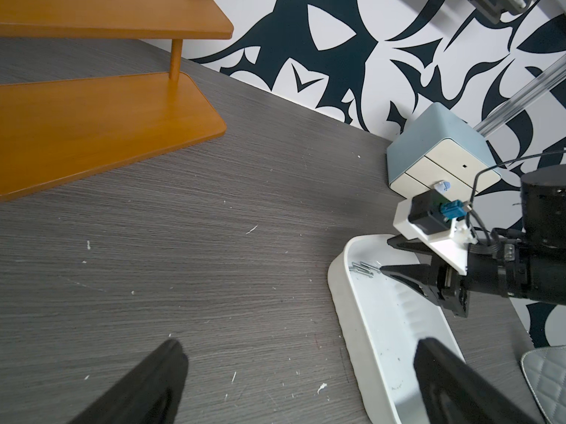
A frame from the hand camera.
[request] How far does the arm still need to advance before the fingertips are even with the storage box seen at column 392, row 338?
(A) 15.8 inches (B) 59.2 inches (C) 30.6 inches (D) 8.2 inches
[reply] D
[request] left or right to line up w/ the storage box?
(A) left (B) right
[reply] B
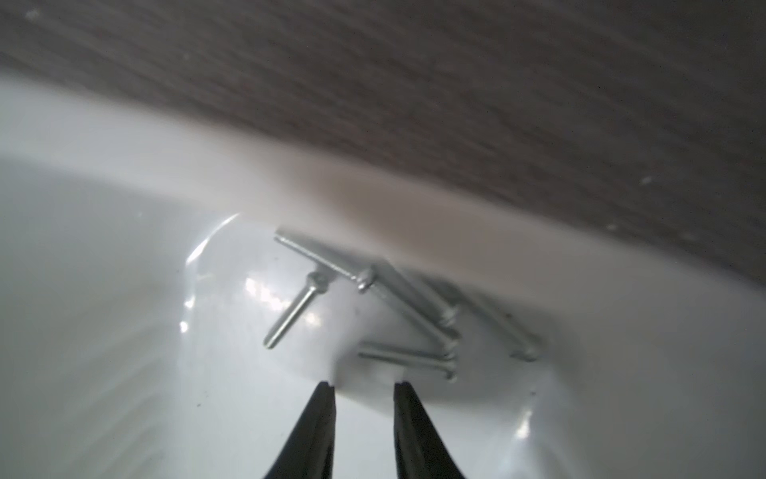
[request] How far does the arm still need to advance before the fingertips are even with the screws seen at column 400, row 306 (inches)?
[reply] 0.3 inches.
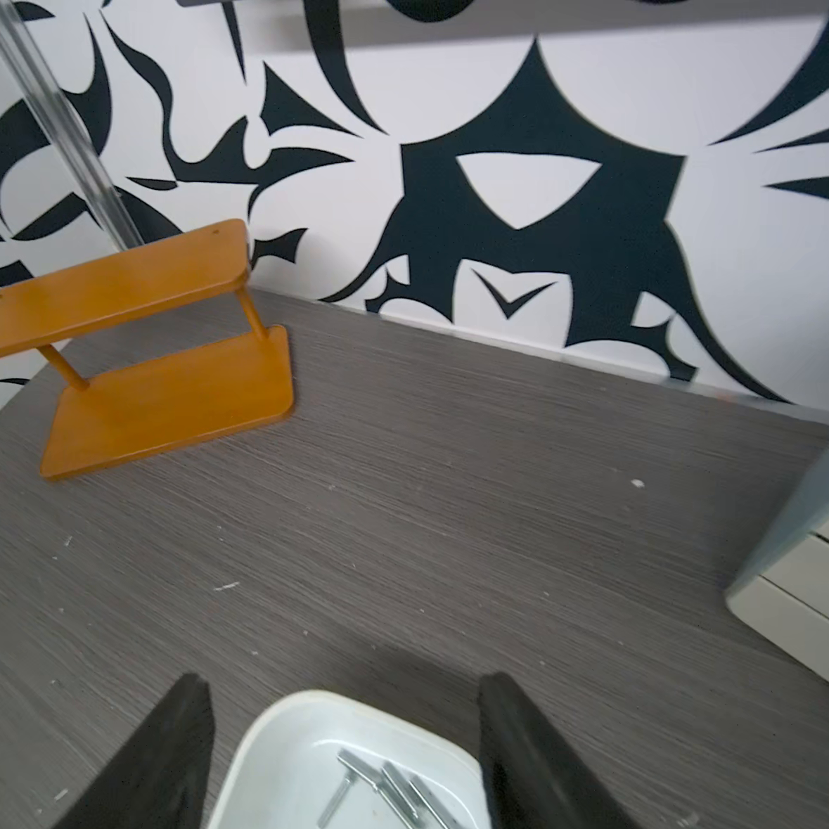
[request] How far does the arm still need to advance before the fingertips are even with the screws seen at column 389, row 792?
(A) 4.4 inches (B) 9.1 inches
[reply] A
